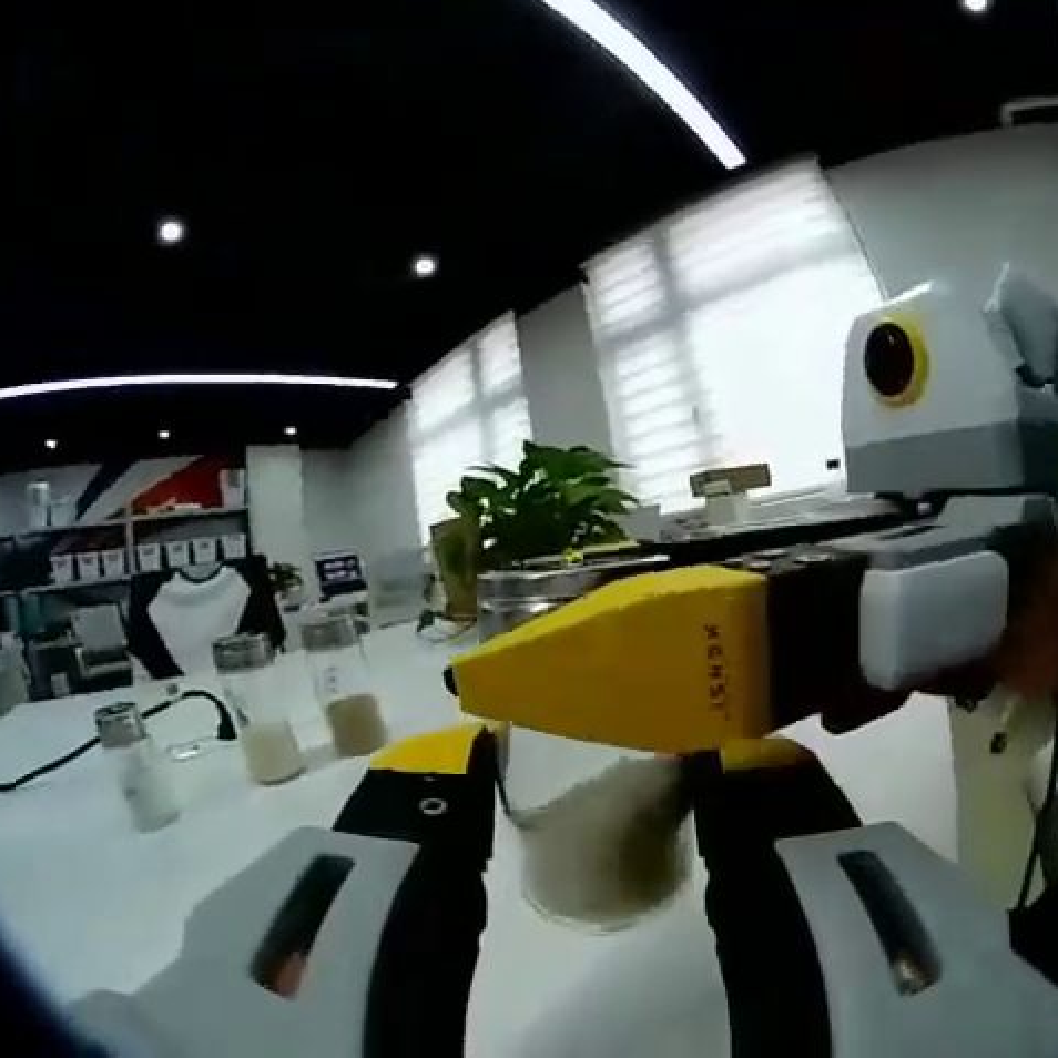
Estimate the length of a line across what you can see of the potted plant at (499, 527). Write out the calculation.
Physical size ≈ 38.5 cm
Edges: (438, 558), (611, 472)
Apparent size = √((611 - 438)² + (558 - 472)²) = 193 px
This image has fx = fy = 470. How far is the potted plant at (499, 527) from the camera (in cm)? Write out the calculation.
Depth = focal length · physical size / apparent size = 470 · 38.5 / 193 = 93.8 cm
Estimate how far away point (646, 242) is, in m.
2.527
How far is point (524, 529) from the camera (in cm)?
89.7
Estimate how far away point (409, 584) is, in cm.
249.3
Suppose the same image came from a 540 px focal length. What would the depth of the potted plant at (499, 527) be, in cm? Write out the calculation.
Depth = focal length · physical size / apparent size = 540 · 38.5 / 193 = 107.7 cm
